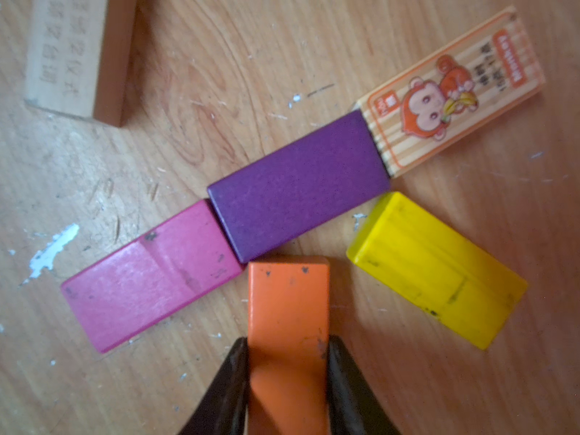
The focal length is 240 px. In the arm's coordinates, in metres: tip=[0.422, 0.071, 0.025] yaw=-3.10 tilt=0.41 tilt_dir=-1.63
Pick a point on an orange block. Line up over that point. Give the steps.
Orange block: pixel (289, 281)
Where the gripper would land: (290, 351)
Gap right in the picture: about 0.000 m
Gap up in the picture: about 0.029 m
Picture right, in the arm's axes = (cos(yaw), sin(yaw)) = (cos(-3.10), sin(-3.10)) = (-0.999, -0.042)
Picture up, in the arm's axes = (-sin(yaw), cos(yaw)) = (0.042, -0.999)
Move = gap right * picture right + gap up * picture up = 0.000 * (-0.999, -0.042) + 0.029 * (0.042, -0.999) = (0.001, -0.029) m
New position = tip + move = (0.422, 0.071) + (0.001, -0.029) = (0.423, 0.042) m
Distance to move = sqrt(0.001^2 + (-0.029)^2) = 0.029 m
Lined up to begin with (within 0.02 m)? 0.029 >= 0.02, so no
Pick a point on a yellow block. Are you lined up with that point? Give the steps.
Yellow block: pixel (405, 247)
Where the gripper would land: (290, 351)
Gap right in the picture: about 0.043 m
Gap up in the picture: about 0.039 m
Picture right, in the arm's axes = (cos(yaw), sin(yaw)) = (cos(-3.10), sin(-3.10)) = (-0.999, -0.042)
Picture up, in the arm's axes = (-sin(yaw), cos(yaw)) = (0.042, -0.999)
Move = gap right * picture right + gap up * picture up = 0.043 * (-0.999, -0.042) + 0.039 * (0.042, -0.999) = (-0.041, -0.041) m
New position = tip + move = (0.422, 0.071) + (-0.041, -0.041) = (0.381, 0.030) m
Distance to move = sqrt((-0.041)^2 + (-0.041)^2) = 0.058 m
Lined up (within 0.02 m)? 0.058 >= 0.02, so no
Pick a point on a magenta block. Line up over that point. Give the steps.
Magenta block: pixel (178, 261)
Where the gripper would land: (290, 351)
Gap right in the picture: about -0.040 m
Gap up in the picture: about 0.034 m
Picture right, in the arm's axes = (cos(yaw), sin(yaw)) = (cos(-3.10), sin(-3.10)) = (-0.999, -0.042)
Picture up, in the arm's axes = (-sin(yaw), cos(yaw)) = (0.042, -0.999)
Move = gap right * picture right + gap up * picture up = -0.040 * (-0.999, -0.042) + 0.034 * (0.042, -0.999) = (0.041, -0.032) m
New position = tip + move = (0.422, 0.071) + (0.041, -0.032) = (0.463, 0.039) m
Distance to move = sqrt(0.041^2 + (-0.032)^2) = 0.052 m
Lined up to begin with (within 0.02 m)? 0.052 >= 0.02, so no
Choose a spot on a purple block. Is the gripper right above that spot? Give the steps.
Purple block: pixel (323, 174)
Where the gripper would land: (290, 351)
Gap right in the picture: about 0.012 m
Gap up in the picture: about 0.064 m
Picture right, in the arm's axes = (cos(yaw), sin(yaw)) = (cos(-3.10), sin(-3.10)) = (-0.999, -0.042)
Picture up, in the arm's axes = (-sin(yaw), cos(yaw)) = (0.042, -0.999)
Move = gap right * picture right + gap up * picture up = 0.012 * (-0.999, -0.042) + 0.064 * (0.042, -0.999) = (-0.009, -0.064) m
New position = tip + move = (0.422, 0.071) + (-0.009, -0.064) = (0.413, 0.007) m
Distance to move = sqrt((-0.009)^2 + (-0.064)^2) = 0.065 m
Lined up (within 0.02 m)? 0.065 >= 0.02, so no
